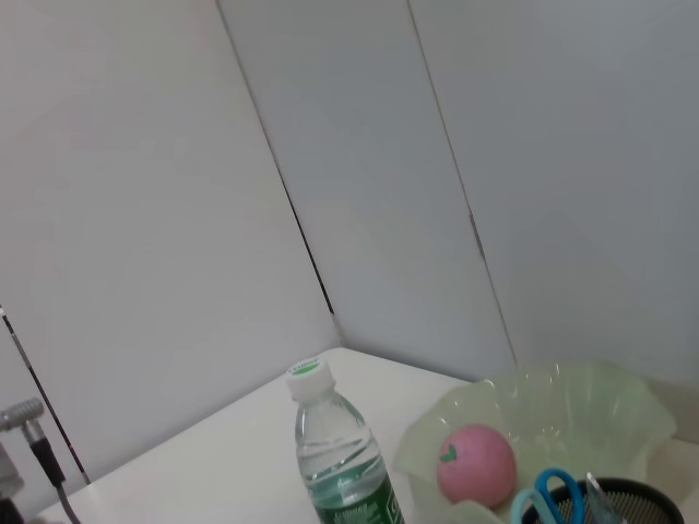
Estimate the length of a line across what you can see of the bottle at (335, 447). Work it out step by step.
True size ≈ 5.8 cm
Edge pixels: (297, 461), (373, 435)
Apparent size = sqrt((373 - 297)^2 + (461 - 435)^2) = 80 px
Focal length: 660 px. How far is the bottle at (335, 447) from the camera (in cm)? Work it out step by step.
Distance = focal length * true size / apparent size = 660 * 5.8 / 80 = 47.9 cm
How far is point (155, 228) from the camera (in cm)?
87.8
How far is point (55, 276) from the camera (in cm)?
82.3
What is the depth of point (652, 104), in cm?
44.5
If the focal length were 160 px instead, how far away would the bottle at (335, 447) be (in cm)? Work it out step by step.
Distance = focal length * true size / apparent size = 160 * 5.8 / 80 = 11.6 cm
